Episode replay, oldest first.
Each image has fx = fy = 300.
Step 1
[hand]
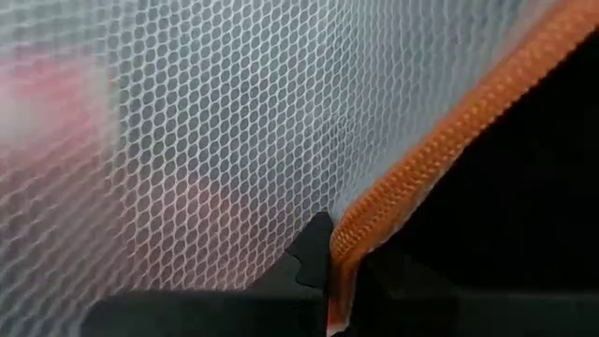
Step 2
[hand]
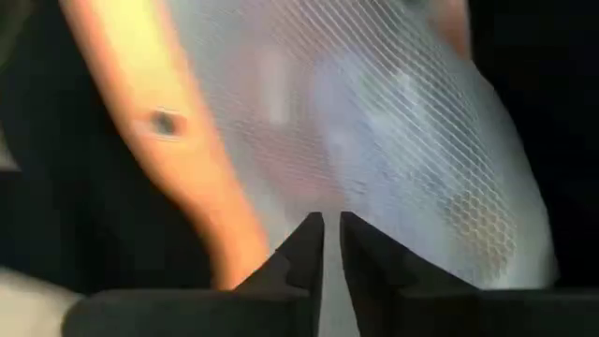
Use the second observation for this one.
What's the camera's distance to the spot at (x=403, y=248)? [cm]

Its depth is about 7.5 centimeters.

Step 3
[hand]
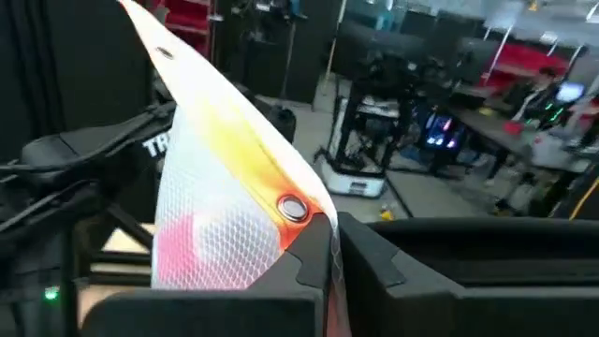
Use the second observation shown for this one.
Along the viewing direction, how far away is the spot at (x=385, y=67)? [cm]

About 14.5 centimeters.

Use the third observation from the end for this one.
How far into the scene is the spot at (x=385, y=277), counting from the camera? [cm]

The camera is 6.1 centimeters from the spot at (x=385, y=277).

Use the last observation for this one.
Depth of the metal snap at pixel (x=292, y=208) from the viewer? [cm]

Estimated at 11.1 centimeters.

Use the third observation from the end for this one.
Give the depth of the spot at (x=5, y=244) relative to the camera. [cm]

Somewhere near 11.1 centimeters.

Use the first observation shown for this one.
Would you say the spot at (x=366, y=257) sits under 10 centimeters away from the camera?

Yes.

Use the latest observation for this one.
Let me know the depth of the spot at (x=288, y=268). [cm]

It's roughly 6.4 centimeters from the lens.

